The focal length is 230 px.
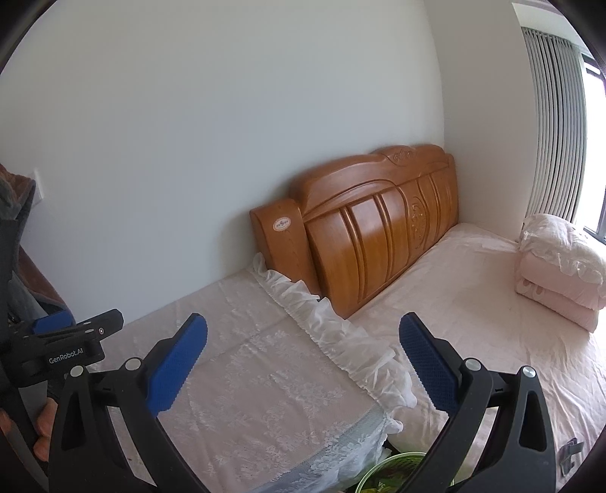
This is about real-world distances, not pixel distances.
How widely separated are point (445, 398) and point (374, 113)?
1.089 metres

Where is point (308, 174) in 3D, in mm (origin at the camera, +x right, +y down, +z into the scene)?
(20, -246, 741)

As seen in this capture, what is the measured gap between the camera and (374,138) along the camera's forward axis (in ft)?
3.047

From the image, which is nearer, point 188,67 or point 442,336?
point 188,67

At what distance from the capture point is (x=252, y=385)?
39.3 centimetres

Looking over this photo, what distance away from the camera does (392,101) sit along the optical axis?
3.004 feet

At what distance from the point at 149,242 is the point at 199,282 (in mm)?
210

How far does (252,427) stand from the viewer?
0.312 meters

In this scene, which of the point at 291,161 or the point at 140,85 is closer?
the point at 140,85

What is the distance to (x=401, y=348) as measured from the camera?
0.728m

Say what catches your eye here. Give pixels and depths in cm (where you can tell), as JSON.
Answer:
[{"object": "table", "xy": [264, 378], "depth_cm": 40.4}, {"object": "round green plastic trash basket", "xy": [393, 470]}, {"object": "bed", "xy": [472, 304], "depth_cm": 82.4}]

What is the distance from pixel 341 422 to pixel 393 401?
9.8cm

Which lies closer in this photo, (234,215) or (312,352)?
(312,352)

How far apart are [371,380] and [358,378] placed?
25mm

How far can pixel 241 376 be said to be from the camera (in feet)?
1.346

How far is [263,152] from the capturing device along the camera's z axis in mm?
677

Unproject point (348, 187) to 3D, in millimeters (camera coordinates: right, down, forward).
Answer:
(163, -221, 802)

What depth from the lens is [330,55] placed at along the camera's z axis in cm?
65.3
